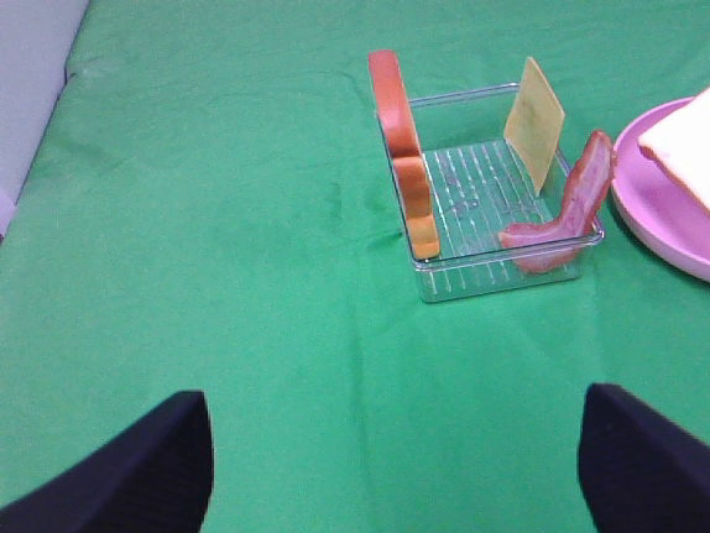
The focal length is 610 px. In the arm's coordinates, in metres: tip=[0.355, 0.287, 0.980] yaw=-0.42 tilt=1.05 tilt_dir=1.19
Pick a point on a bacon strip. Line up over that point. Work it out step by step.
Bacon strip: pixel (589, 179)
Going straight down, the gripper lands: below the image
Offset right in the image: about 0.128 m
Offset up in the image: about 0.265 m
Image right, in the arm's axes = (cos(yaw), sin(yaw)) = (cos(-0.42), sin(-0.42)) = (0.913, -0.408)
Image up, in the arm's axes = (-sin(yaw), cos(yaw)) = (0.408, 0.913)
Move = offset right * image right + offset up * image up = 0.128 * (0.913, -0.408) + 0.265 * (0.408, 0.913) = (0.225, 0.190) m
New position = tip + move = (0.355, 0.287) + (0.225, 0.190) = (0.580, 0.477) m
Distance to move = sqrt(0.225^2 + 0.190^2) = 0.294 m
Lined up already (within 0.02 m)? 0.294 >= 0.02, so no
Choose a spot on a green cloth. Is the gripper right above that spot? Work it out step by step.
Green cloth: pixel (204, 240)
Going straight down, the gripper lands: below the image
Offset right in the image: about -0.169 m
Offset up in the image: about 0.287 m
Image right, in the arm's axes = (cos(yaw), sin(yaw)) = (cos(-0.42), sin(-0.42)) = (0.913, -0.408)
Image up, in the arm's axes = (-sin(yaw), cos(yaw)) = (0.408, 0.913)
Move = offset right * image right + offset up * image up = -0.169 * (0.913, -0.408) + 0.287 * (0.408, 0.913) = (-0.037, 0.331) m
New position = tip + move = (0.355, 0.287) + (-0.037, 0.331) = (0.318, 0.618) m
Distance to move = sqrt((-0.037)^2 + 0.331^2) = 0.333 m
Lined up (within 0.02 m)? 0.333 >= 0.02, so no
